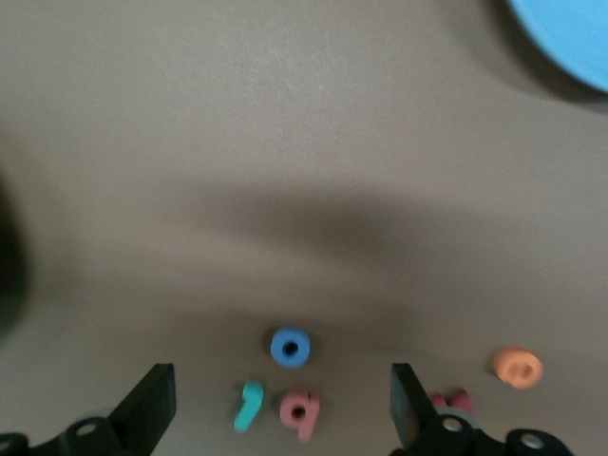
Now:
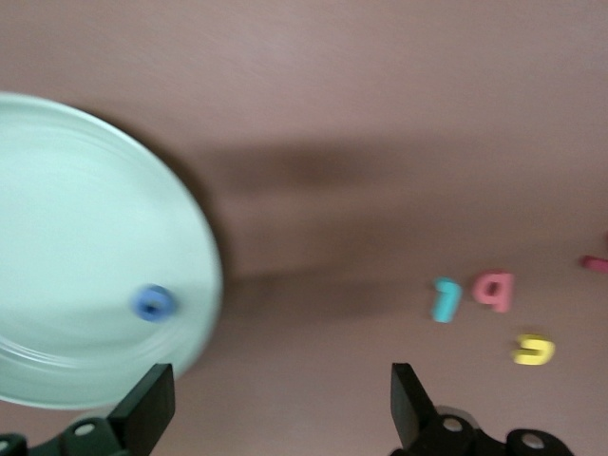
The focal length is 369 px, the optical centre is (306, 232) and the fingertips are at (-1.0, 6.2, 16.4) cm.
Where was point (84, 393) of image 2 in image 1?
out of view
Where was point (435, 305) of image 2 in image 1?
[236, 414]
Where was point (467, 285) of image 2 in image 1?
[273, 400]
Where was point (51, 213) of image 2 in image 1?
out of view
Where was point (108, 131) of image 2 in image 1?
out of view
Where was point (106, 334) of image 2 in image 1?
out of view
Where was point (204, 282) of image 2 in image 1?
out of view
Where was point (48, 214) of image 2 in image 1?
out of view
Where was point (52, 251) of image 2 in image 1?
out of view
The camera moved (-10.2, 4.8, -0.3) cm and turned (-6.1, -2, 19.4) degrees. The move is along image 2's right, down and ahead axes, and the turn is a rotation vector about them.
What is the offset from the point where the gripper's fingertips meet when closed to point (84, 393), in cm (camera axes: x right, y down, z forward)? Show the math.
In image 1: out of view, so can't triangulate
Depth ≈ 24.5 cm
Right of the camera ≈ -15.0 cm
Down from the camera ≈ 10.9 cm
From the fingertips = (right, down, depth) - fingertips = (-15.0, 10.9, 24.5) - (-1.0, 6.2, 16.4) = (-14.0, 4.7, 8.1) cm
Is that point where the fingertips would close? no
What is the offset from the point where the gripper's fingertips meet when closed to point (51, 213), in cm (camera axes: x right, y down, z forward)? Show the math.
In image 1: out of view, so can't triangulate
Depth ≈ 21.8 cm
Right of the camera = (x - centre x) · depth / focal length = (51 - 306) · 21.8 / 369 = -15.1 cm
Down from the camera = (y - centre y) · depth / focal length = (213 - 232) · 21.8 / 369 = -1.1 cm
From the fingertips = (right, down, depth) - fingertips = (-15.1, -1.1, 21.8) - (-1.0, 6.2, 16.4) = (-14.1, -7.3, 5.4) cm
Is that point where the fingertips would close? no
